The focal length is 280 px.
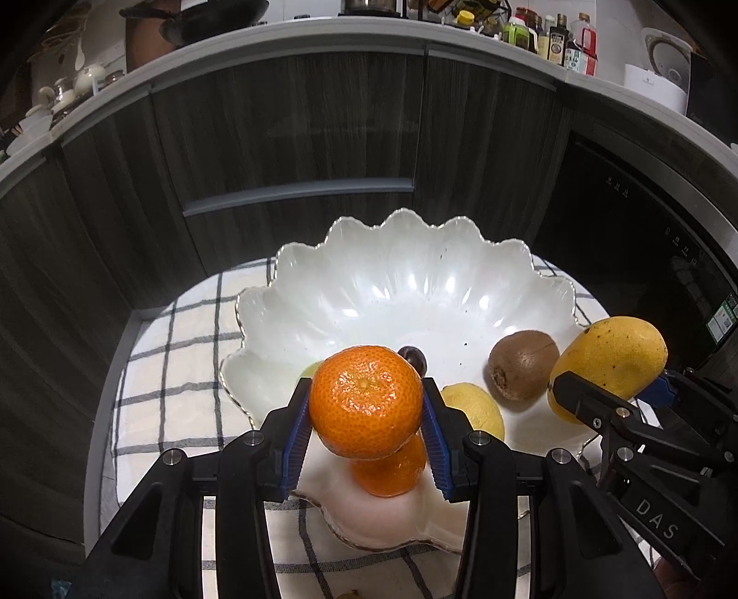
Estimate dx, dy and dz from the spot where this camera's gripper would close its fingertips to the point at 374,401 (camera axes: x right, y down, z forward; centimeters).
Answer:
(0.3, -0.5, -3.9)

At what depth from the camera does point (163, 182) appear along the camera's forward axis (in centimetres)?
50.4

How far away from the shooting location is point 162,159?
1.518 feet

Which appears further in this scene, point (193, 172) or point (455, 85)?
point (193, 172)

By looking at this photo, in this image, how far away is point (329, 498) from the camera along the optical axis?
0.13 meters

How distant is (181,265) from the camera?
704 millimetres

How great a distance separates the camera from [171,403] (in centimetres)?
20.5

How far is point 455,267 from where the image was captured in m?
0.28

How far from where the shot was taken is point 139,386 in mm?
212

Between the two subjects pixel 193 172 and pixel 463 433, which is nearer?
pixel 463 433

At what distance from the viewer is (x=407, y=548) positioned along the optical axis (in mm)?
142

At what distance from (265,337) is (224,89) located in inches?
21.78

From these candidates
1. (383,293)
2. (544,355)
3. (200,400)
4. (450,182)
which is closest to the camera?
(544,355)

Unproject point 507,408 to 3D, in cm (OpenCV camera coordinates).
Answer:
(11.6, 7.8, 20.4)

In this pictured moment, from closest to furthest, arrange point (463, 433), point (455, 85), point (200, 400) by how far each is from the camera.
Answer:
point (463, 433) → point (200, 400) → point (455, 85)

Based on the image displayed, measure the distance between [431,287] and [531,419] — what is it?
16.3cm

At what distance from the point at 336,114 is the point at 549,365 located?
1.913ft

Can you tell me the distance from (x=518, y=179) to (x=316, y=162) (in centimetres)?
52.9

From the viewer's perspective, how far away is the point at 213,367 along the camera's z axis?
23.5cm

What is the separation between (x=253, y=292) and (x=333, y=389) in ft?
0.46

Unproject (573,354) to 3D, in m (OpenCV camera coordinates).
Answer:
(0.108, 0.022, 0.118)

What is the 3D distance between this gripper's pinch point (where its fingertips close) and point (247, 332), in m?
0.11

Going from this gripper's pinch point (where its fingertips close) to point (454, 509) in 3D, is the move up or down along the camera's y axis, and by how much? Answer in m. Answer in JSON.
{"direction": "down", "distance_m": 0.093}

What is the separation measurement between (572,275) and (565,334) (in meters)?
0.57

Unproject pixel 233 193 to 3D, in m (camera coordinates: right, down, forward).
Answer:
(-0.316, -0.286, 0.584)

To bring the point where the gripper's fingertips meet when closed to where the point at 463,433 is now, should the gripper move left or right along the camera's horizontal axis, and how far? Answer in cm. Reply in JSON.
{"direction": "right", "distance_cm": 2.9}

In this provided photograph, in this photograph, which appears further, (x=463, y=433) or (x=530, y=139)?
(x=530, y=139)
